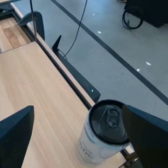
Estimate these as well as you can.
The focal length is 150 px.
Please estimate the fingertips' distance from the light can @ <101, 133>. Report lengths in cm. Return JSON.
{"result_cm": 6.5}
